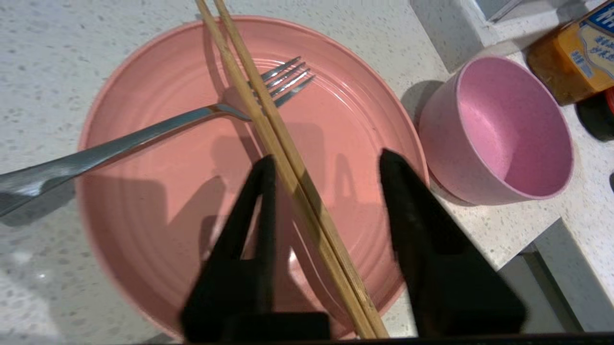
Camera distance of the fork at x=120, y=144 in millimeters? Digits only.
163
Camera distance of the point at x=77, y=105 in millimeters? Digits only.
190
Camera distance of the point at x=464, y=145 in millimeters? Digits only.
216
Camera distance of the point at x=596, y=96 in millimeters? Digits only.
352
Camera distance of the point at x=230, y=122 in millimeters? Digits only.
221
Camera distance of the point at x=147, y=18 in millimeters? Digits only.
226
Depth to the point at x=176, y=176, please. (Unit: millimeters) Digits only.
194
